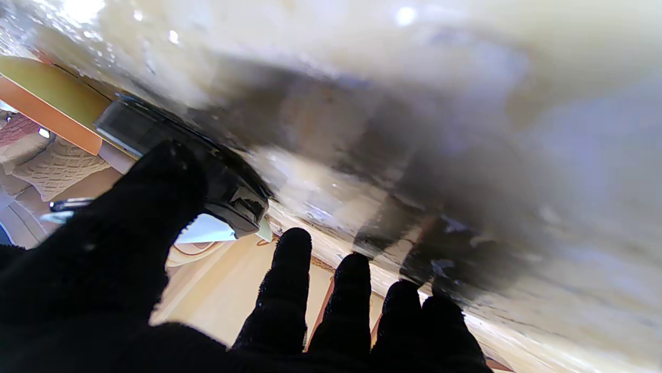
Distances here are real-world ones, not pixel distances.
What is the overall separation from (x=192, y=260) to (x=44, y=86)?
0.49 metres

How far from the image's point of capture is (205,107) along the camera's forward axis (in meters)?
0.08

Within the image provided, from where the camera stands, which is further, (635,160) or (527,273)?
(527,273)

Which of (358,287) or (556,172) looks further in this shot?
(358,287)

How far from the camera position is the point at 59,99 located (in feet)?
0.47

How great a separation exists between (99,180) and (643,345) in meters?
0.99

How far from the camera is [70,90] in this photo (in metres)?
0.15

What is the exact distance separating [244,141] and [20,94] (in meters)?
0.30

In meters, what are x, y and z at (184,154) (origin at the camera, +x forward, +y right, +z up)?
(0.081, -0.041, 0.009)

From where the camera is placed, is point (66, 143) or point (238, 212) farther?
point (66, 143)

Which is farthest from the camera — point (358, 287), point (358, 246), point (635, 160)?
point (358, 246)

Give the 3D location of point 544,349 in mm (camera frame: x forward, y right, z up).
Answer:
(124, 92, -70)

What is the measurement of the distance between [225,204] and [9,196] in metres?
1.04

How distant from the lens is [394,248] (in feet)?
0.35

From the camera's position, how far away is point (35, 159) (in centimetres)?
82.9

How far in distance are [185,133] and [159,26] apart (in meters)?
0.06

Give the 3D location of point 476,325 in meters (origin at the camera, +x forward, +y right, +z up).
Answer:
(0.172, 0.087, -0.083)

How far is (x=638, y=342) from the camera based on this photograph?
6.1cm

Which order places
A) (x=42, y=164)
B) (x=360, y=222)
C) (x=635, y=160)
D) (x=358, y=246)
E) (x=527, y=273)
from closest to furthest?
(x=635, y=160), (x=527, y=273), (x=360, y=222), (x=358, y=246), (x=42, y=164)

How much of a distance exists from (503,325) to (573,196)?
0.12m

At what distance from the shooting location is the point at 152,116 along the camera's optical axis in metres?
0.11

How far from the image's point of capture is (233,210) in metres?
0.11

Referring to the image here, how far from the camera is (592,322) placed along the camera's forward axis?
65mm
